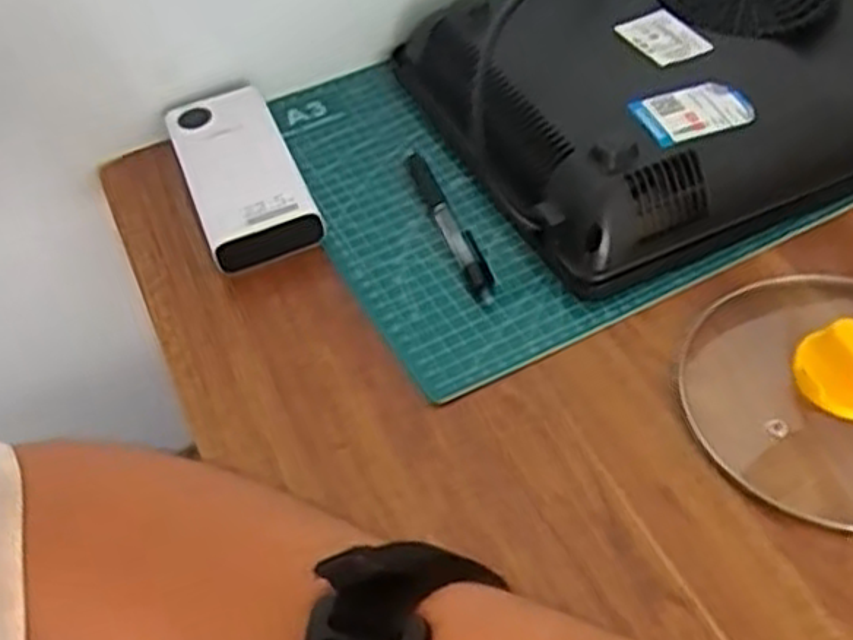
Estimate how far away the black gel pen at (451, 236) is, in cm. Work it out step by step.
Edge pixels: (412, 152), (491, 303)
Real span parallel to the image plane ≈ 10.4 cm
Span in pixels = √((491 - 412)² + (303 - 152)²) = 170 px
Focal length ≈ 960 px
Depth = focal length × real span / span in pixels = 960 × 10.4 / 170 = 58.7 cm
